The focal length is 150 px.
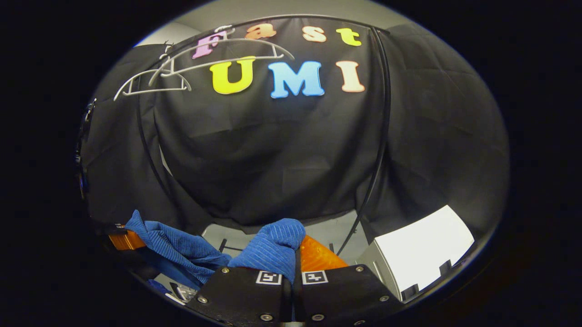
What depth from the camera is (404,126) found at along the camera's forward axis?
0.64 m

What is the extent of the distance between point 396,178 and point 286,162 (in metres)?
0.79

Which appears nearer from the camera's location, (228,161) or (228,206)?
(228,161)

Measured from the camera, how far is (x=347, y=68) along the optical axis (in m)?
0.71

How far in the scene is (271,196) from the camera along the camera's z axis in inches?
41.66

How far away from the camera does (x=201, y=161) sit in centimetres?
88.4

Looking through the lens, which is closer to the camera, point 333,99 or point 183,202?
point 333,99

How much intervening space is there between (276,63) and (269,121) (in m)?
0.46

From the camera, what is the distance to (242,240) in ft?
3.55

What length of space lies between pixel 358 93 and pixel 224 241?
5.747 ft

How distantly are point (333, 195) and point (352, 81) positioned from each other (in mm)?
1005

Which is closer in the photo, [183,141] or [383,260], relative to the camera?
[383,260]

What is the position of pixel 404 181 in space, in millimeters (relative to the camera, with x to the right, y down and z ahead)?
(737, 112, 738)

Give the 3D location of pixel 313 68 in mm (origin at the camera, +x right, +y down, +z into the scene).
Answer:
(137, -721, 727)

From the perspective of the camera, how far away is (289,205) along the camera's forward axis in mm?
1103

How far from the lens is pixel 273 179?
1.02 meters

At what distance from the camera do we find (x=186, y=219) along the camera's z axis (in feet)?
3.39

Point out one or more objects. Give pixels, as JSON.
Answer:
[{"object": "garment", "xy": [275, 250]}, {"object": "white boxy container", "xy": [423, 252]}]
